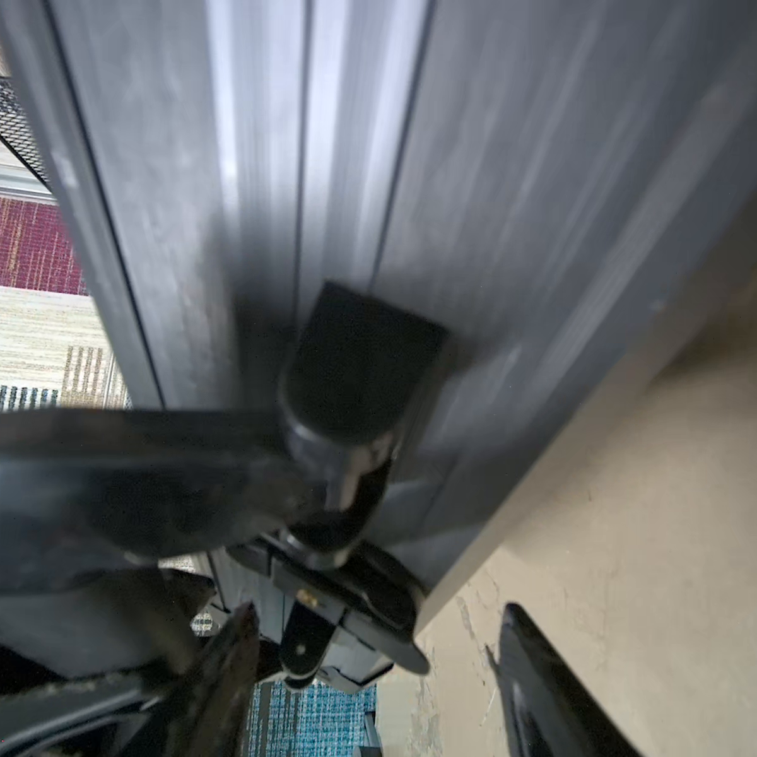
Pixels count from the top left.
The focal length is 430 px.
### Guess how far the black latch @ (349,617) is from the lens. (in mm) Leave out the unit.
100

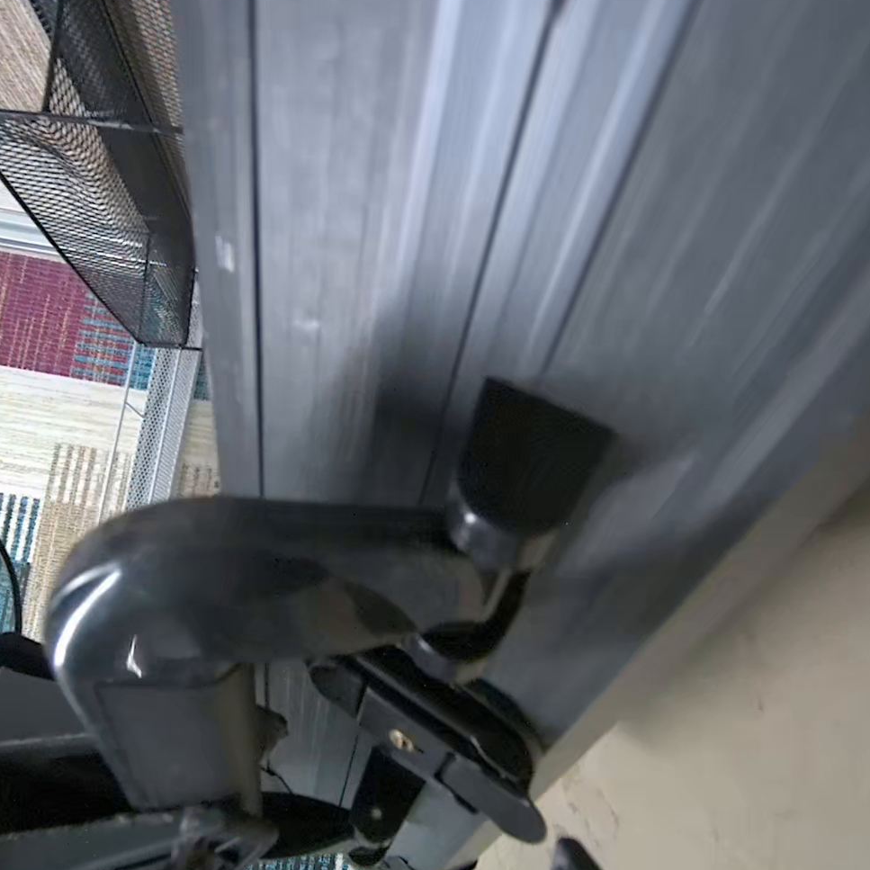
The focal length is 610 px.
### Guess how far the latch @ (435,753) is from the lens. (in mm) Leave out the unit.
123

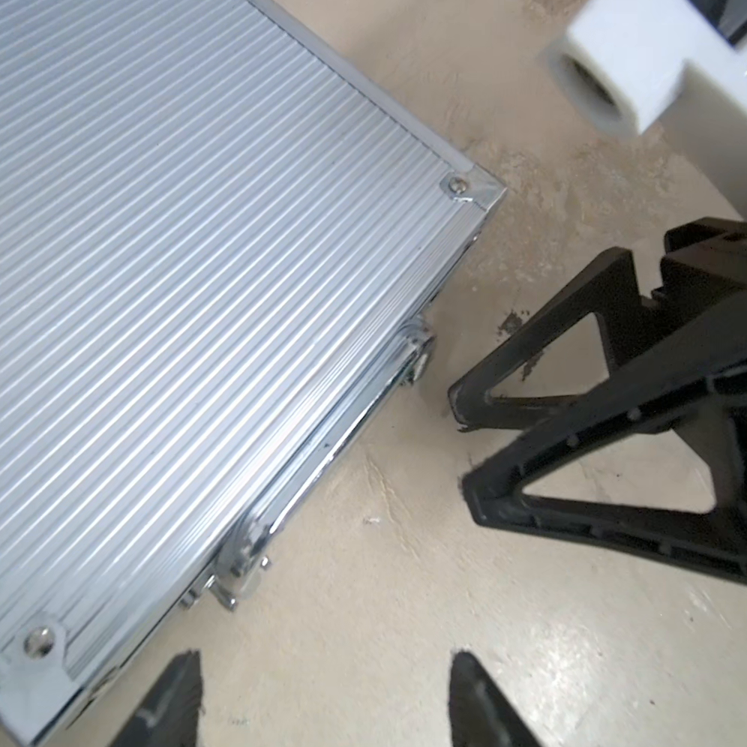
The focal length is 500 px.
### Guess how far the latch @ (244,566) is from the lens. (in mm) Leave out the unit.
148

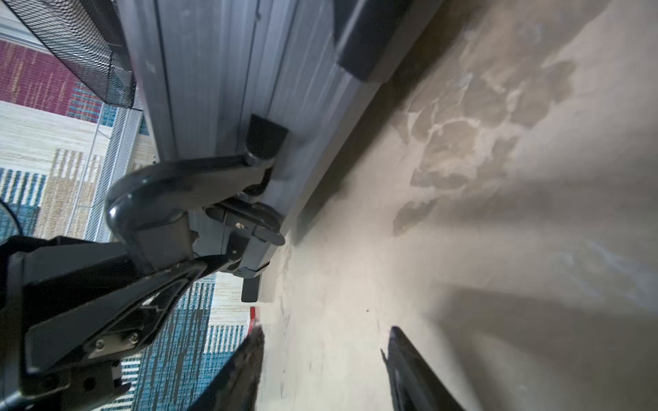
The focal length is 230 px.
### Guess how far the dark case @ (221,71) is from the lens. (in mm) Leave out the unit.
97

